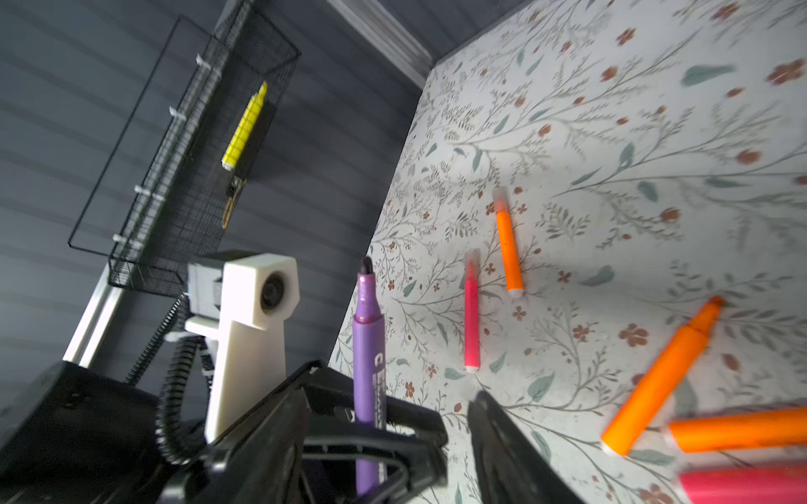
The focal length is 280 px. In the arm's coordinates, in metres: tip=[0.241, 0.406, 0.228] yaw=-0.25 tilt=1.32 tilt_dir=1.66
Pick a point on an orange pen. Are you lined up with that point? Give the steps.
Orange pen: at (665, 375)
Where the gripper would land if it went straight down: (617, 447)
Gap right in the picture ≈ 0.045 m
Gap up in the picture ≈ 0.034 m
Picture right, in the arm's axes = (cos(yaw), sin(yaw)) = (cos(-0.25), sin(-0.25)) = (0.969, -0.247)
Picture up, in the arm's axes = (-sin(yaw), cos(yaw)) = (0.247, 0.969)
Move = gap right * picture right + gap up * picture up = 0.045 * (0.969, -0.247) + 0.034 * (0.247, 0.969) = (0.052, 0.022) m
Goal = tip + move = (0.241, 0.406) + (0.052, 0.022) = (0.293, 0.428) m
Length of the move = sqrt(0.052^2 + 0.022^2) = 0.056 m
Lined up (within 0.02 m)? 0.056 >= 0.02, so no
